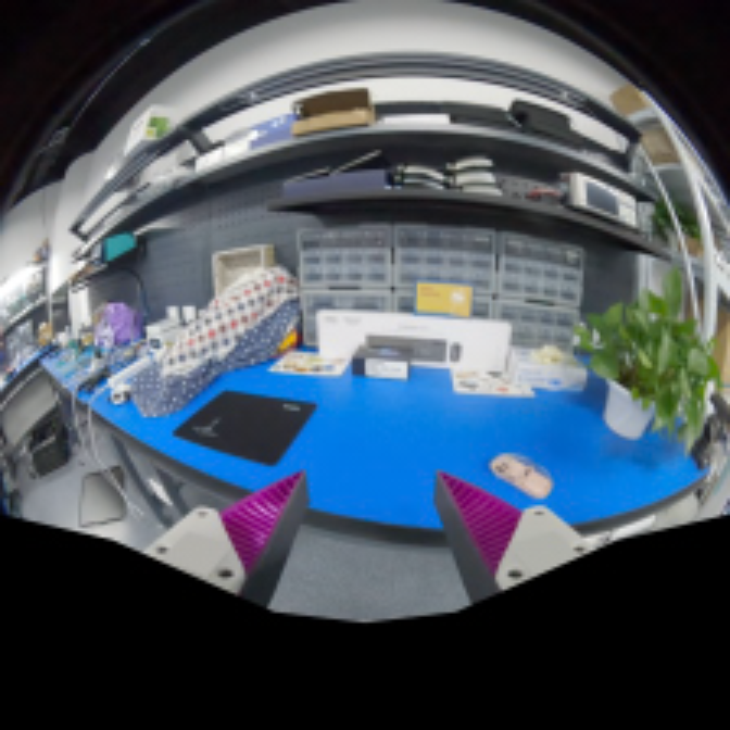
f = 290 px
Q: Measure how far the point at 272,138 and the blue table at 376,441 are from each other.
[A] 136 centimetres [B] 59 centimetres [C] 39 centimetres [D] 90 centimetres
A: [D]
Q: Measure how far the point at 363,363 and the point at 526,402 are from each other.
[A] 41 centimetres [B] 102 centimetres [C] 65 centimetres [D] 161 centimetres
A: [A]
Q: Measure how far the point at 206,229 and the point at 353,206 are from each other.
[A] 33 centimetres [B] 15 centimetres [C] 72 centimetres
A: [C]
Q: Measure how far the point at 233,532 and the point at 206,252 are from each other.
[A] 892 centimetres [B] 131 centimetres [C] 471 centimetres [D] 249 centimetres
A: [B]
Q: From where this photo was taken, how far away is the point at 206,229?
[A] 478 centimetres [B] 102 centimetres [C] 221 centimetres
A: [B]
